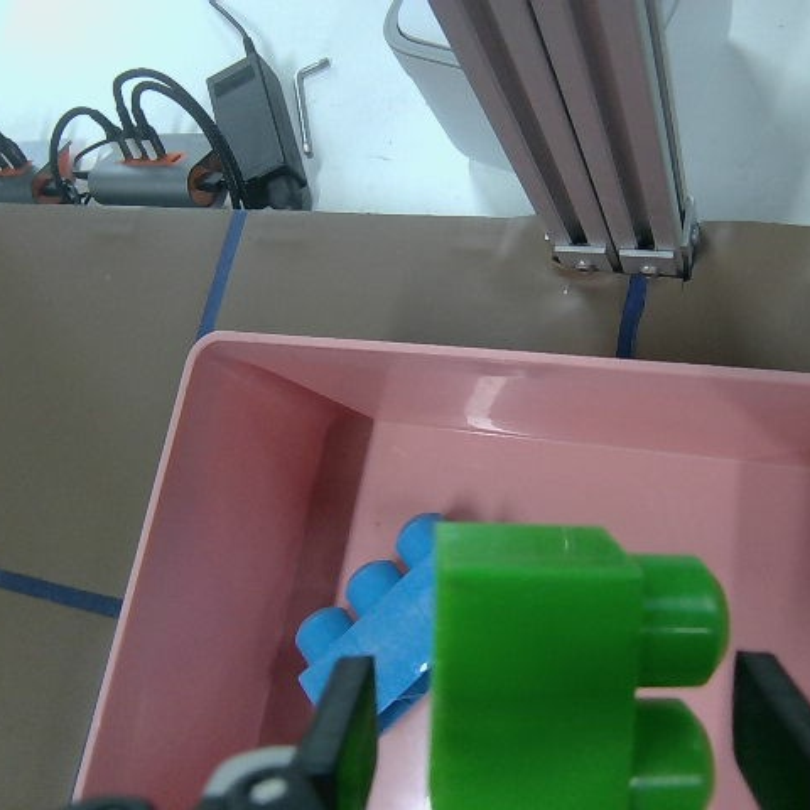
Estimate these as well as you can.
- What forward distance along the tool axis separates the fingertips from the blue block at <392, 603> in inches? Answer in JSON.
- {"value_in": 7.0}
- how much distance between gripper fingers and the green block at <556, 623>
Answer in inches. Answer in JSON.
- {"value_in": 1.2}
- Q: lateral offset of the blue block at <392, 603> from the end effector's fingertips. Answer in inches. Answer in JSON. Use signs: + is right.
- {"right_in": -2.2}
